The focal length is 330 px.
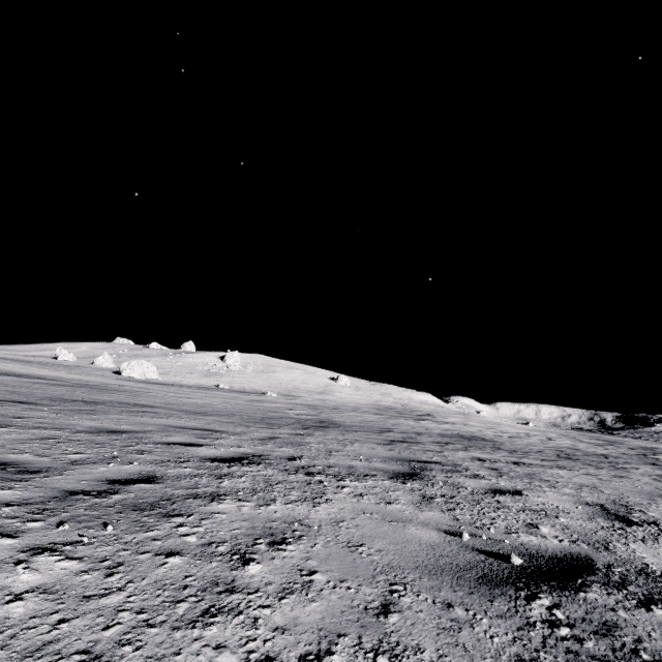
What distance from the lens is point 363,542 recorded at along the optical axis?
6.23 ft

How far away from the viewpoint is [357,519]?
2281 millimetres

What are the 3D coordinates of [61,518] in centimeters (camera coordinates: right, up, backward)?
(-140, -97, -172)

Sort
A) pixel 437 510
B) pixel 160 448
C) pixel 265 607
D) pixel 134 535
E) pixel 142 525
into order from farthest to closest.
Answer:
pixel 160 448 → pixel 437 510 → pixel 142 525 → pixel 134 535 → pixel 265 607

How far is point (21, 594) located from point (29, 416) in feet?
18.0

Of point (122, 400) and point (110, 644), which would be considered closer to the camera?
point (110, 644)

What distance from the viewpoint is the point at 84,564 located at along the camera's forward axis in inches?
52.3

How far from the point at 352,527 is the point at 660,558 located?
2153mm

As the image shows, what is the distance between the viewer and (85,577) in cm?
124

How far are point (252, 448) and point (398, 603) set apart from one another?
12.7 feet

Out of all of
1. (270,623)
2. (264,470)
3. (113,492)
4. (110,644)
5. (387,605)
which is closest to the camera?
(110,644)

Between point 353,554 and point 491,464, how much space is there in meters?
6.06

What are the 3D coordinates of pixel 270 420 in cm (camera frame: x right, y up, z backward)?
(-215, -318, -1177)

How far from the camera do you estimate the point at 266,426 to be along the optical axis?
350 inches

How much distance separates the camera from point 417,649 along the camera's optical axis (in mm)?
1080

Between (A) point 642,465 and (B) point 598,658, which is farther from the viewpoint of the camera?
(A) point 642,465

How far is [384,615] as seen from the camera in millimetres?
1233

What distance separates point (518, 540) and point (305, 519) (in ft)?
4.83

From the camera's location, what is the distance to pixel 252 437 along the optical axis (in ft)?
20.4

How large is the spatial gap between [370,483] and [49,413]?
5.86m

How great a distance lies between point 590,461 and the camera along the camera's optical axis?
10.6 m

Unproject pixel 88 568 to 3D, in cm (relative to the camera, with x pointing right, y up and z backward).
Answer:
(-96, -94, -130)

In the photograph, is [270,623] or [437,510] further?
[437,510]
